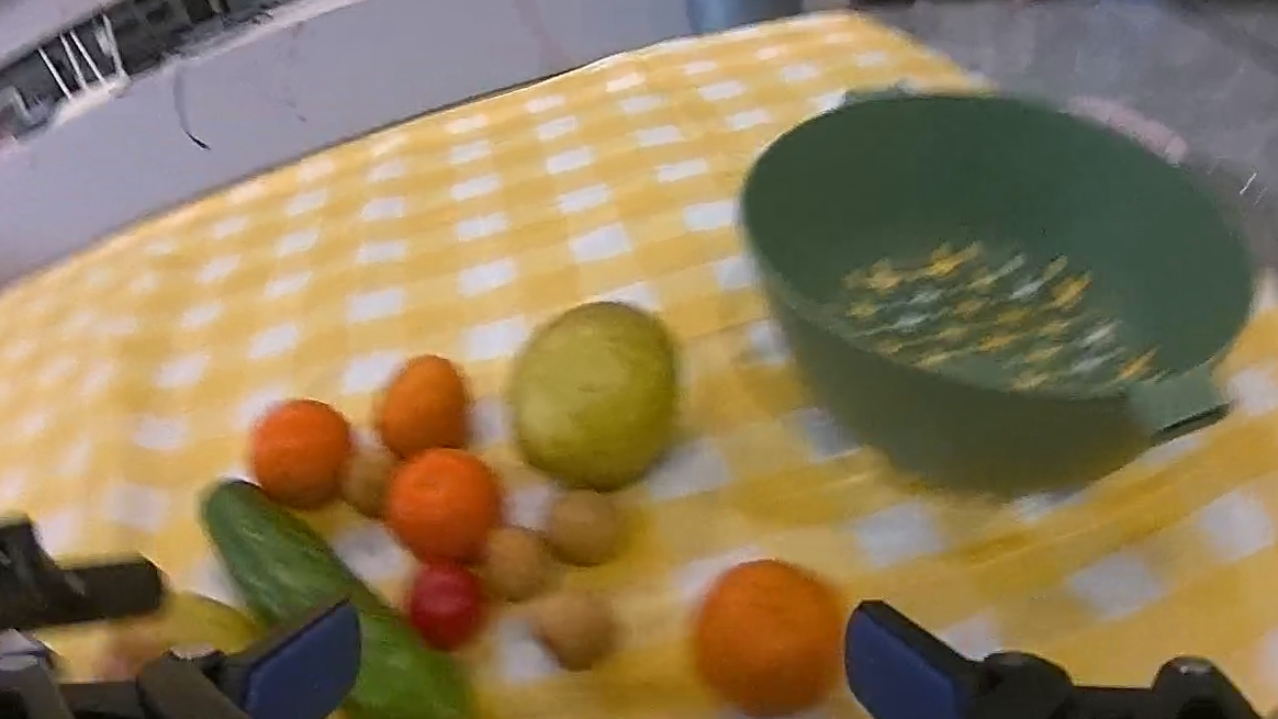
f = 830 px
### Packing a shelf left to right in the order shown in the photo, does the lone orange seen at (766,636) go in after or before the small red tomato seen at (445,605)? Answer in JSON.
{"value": "after"}

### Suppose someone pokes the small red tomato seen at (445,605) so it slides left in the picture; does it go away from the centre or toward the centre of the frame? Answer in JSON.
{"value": "away from the centre"}

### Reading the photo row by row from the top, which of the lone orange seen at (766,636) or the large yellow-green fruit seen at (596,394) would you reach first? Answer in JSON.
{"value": "the large yellow-green fruit"}

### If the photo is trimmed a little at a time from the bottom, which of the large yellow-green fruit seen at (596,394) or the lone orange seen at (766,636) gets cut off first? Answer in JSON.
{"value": "the lone orange"}

